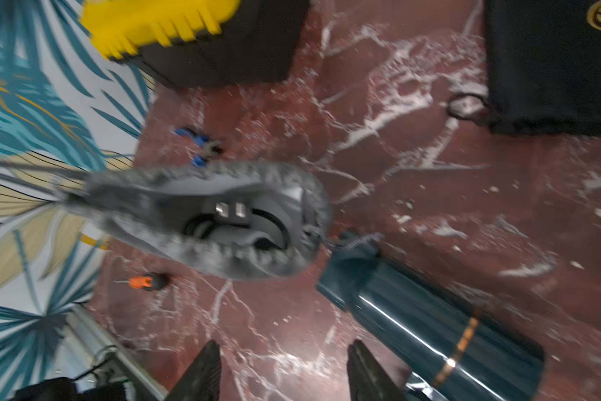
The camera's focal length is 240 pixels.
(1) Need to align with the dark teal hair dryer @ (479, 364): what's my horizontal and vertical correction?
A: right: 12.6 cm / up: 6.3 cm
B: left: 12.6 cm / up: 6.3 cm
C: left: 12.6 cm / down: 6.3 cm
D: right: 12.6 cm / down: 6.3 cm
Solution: D
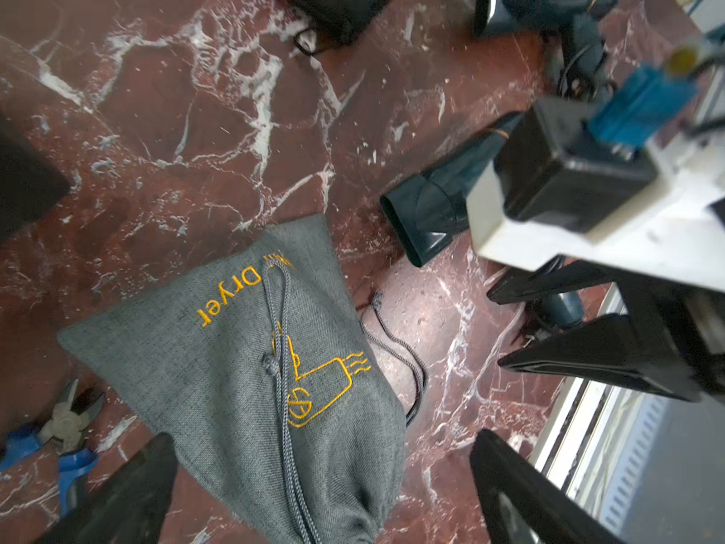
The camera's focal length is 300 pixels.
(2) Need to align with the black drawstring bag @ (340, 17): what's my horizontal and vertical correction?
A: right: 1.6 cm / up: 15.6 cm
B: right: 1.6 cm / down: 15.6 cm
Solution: A
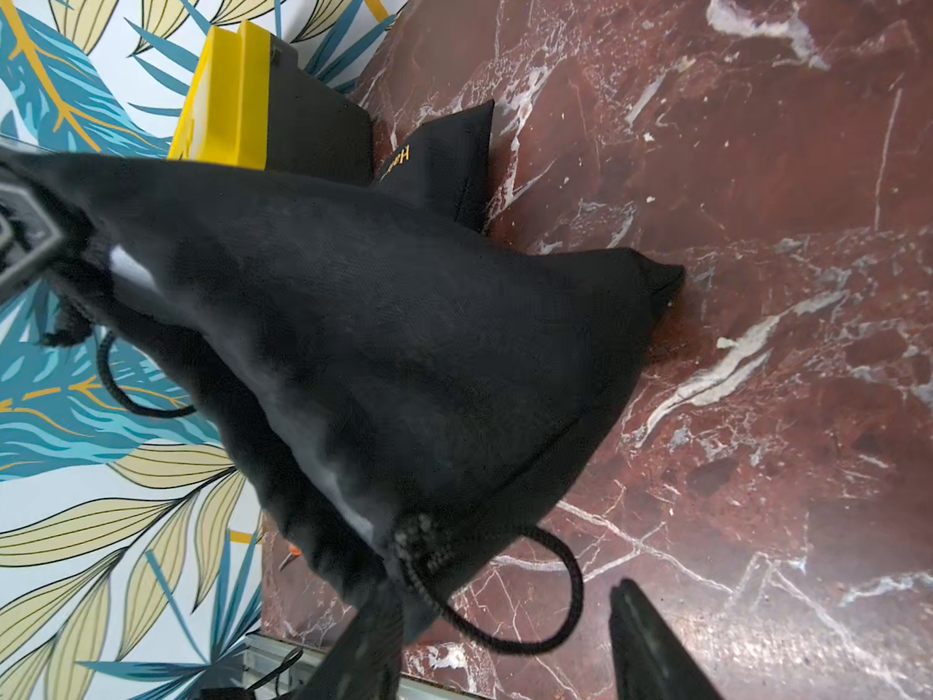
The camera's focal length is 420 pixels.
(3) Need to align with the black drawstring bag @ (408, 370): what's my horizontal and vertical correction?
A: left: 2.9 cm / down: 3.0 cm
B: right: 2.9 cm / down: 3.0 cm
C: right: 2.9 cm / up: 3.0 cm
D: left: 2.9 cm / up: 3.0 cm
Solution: D
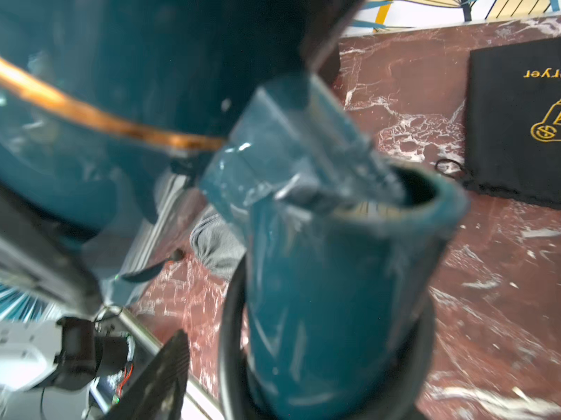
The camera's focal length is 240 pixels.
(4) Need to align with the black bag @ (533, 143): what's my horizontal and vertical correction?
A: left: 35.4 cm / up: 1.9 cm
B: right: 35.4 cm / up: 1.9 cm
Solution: B
